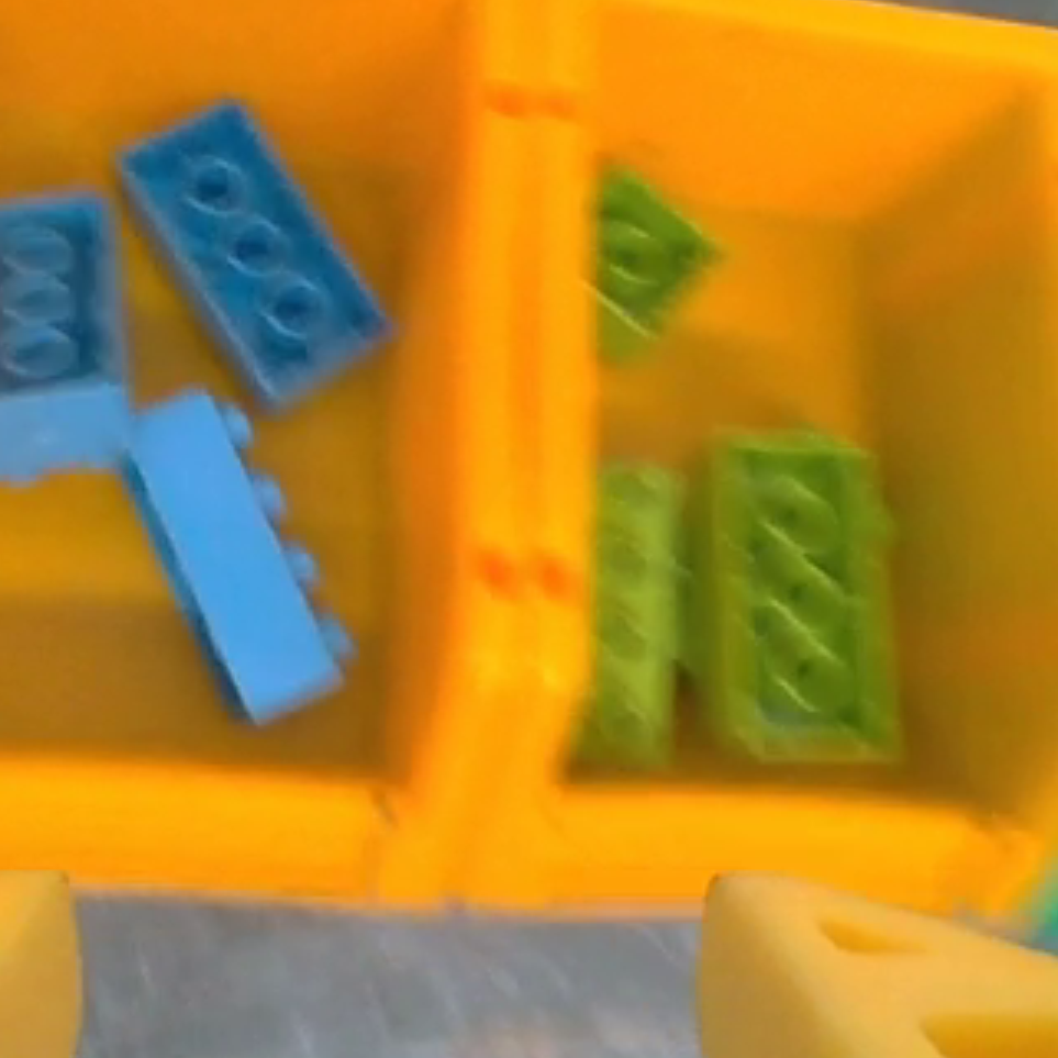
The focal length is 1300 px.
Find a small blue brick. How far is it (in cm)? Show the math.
Location: (258, 265)
Endpoints: (168, 131), (333, 374)
Span in pixels = sqrt((333 - 168)^2 + (374 - 131)^2) = 294 px
Physical span: about 6.5 cm
Depth = focal length * physical span / span in pixels = 1300 * 6.5 / 294 = 28.7 cm
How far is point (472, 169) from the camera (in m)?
0.237
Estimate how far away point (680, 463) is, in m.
0.309
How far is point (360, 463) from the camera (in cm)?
29.2
